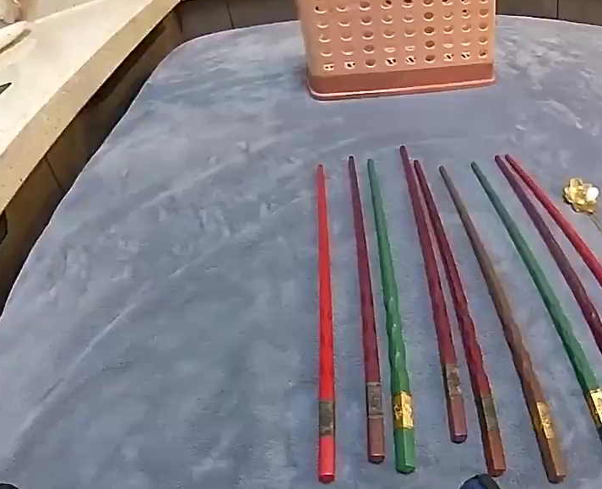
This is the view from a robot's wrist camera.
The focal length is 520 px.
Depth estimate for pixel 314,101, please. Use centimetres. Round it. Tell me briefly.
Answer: Seen from the camera, pixel 314,101 lies at a depth of 48 centimetres.
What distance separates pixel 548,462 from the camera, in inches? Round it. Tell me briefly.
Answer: Seen from the camera, pixel 548,462 lies at a depth of 8 inches.
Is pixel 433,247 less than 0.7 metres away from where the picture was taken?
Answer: yes
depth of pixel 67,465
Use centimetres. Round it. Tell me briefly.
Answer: The z-distance from the camera to pixel 67,465 is 23 centimetres.
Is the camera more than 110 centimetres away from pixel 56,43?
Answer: no
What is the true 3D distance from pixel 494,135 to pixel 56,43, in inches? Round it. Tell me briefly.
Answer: Going straight from pixel 494,135 to pixel 56,43 covers 24 inches.
